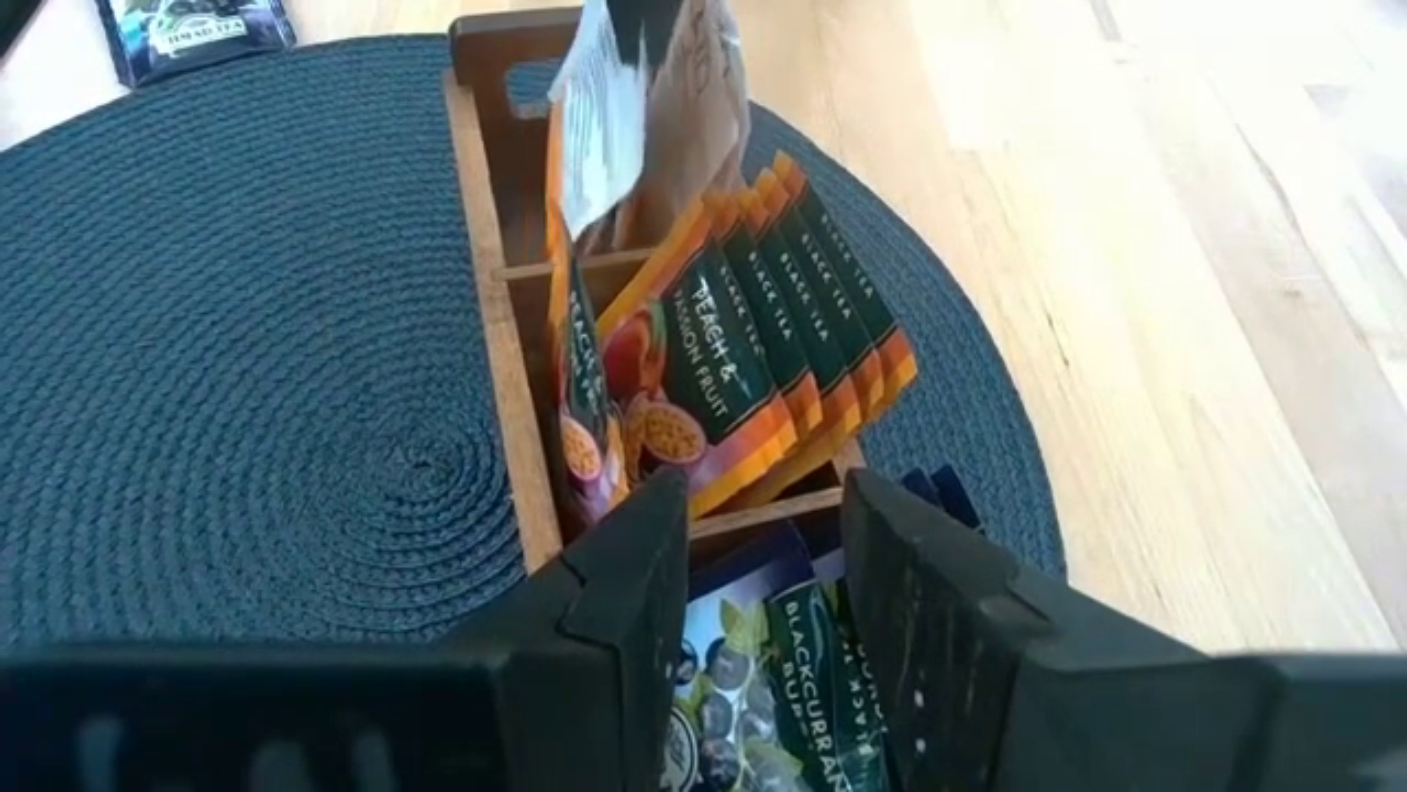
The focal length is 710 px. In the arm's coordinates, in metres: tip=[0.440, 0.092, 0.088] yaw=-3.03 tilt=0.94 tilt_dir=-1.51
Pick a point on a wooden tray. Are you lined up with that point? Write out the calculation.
Wooden tray: at (519, 36)
Going straight down, the gripper lands at: (737, 620)
Gap right in the image ≈ -0.062 m
Gap up in the image ≈ 0.154 m
Image right, in the arm's axes = (cos(yaw), sin(yaw)) = (cos(-3.03), sin(-3.03)) = (-0.994, -0.111)
Image up, in the arm's axes = (-sin(yaw), cos(yaw)) = (0.111, -0.994)
Move = gap right * image right + gap up * image up = -0.062 * (-0.994, -0.111) + 0.154 * (0.111, -0.994) = (0.079, -0.146) m
Target = tip + move = (0.440, 0.092) + (0.079, -0.146) = (0.519, -0.054) m
Length of the move = sqrt(0.079^2 + (-0.146)^2) = 0.166 m
Lined up (within 0.02 m)? 0.166 >= 0.02, so no
